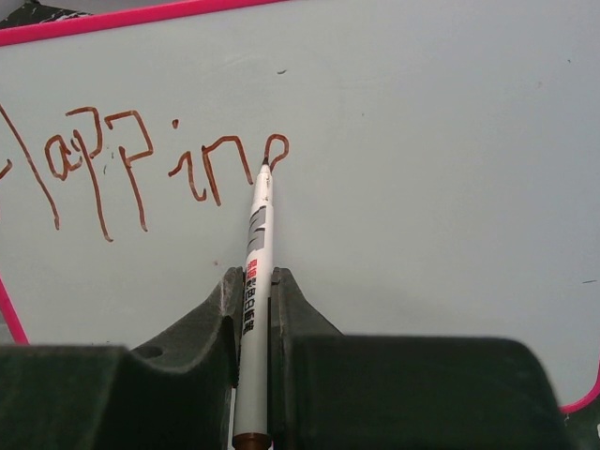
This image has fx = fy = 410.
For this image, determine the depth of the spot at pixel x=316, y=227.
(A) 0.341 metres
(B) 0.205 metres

B

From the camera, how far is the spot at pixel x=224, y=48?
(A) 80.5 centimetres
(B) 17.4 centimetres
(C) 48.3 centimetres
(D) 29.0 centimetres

B

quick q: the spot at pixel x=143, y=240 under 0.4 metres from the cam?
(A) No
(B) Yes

B

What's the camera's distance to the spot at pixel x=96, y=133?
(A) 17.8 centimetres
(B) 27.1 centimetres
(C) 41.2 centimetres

A

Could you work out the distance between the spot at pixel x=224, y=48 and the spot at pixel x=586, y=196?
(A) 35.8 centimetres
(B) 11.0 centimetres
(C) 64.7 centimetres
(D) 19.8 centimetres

D

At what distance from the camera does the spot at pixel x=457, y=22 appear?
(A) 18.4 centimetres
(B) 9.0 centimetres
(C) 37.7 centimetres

A

